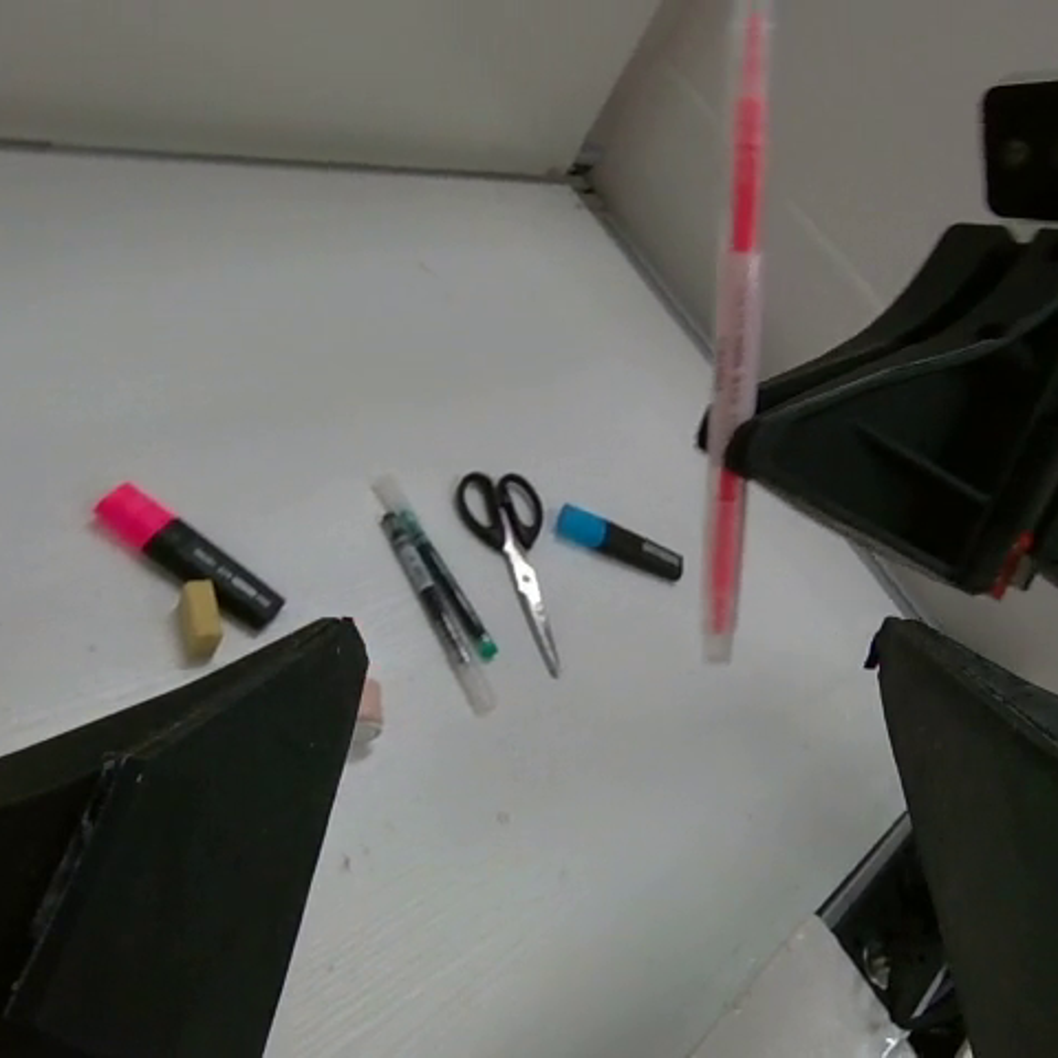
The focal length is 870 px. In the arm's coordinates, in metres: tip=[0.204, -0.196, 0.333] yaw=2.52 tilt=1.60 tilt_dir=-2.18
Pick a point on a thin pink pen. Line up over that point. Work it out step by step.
Thin pink pen: pixel (741, 263)
Where the gripper would land: (239, 1015)
Error right in the image ≈ 0.007 m
Error up in the image ≈ 0.074 m
Image right, in the arm's axes = (cos(yaw), sin(yaw)) = (cos(2.52), sin(2.52)) = (-0.813, 0.582)
Image up, in the arm's axes = (-sin(yaw), cos(yaw)) = (-0.582, -0.813)
Move = error right · image right + error up · image up = 0.007 · (-0.813, 0.582) + 0.074 · (-0.582, -0.813) = (-0.049, -0.056) m
Target = tip + move = (0.204, -0.196) + (-0.049, -0.056) = (0.155, -0.252) m
Length of the move = √((-0.049)² + (-0.056)²) = 0.074 m
Already lined up (within 0.02 m)? 0.074 ≥ 0.02, so no
